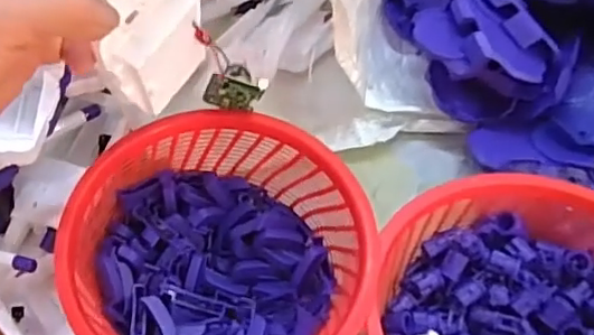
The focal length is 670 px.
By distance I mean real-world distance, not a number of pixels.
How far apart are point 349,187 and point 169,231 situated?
12.0cm

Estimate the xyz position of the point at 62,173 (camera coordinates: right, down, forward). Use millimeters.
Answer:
(-159, 4, 436)

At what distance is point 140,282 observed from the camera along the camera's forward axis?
0.420 meters

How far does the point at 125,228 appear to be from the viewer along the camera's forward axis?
0.437 meters

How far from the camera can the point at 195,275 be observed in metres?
0.436

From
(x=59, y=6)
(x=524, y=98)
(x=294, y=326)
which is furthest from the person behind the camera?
(x=524, y=98)

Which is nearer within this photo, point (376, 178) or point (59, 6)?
point (59, 6)

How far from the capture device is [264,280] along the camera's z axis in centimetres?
44.9

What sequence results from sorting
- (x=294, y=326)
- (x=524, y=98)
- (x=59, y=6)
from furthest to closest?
(x=524, y=98)
(x=294, y=326)
(x=59, y=6)

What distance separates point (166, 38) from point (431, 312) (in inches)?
9.41

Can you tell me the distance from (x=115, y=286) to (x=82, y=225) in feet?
0.144

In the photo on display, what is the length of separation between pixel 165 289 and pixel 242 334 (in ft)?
0.182

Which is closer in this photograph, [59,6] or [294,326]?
[59,6]

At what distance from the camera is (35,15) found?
238 mm

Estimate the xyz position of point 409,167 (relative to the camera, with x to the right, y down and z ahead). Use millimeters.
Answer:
(81, 0, 540)

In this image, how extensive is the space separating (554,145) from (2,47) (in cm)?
41.3

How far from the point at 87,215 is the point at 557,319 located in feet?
0.939

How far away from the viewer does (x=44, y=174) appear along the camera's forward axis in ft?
1.417

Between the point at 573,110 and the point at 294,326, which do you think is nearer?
the point at 294,326

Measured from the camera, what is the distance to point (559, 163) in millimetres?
511

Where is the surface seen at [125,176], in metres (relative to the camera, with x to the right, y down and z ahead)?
(-0.114, 0.006, 0.436)

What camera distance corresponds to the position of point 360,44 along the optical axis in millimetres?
540

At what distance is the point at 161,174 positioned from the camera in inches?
17.59
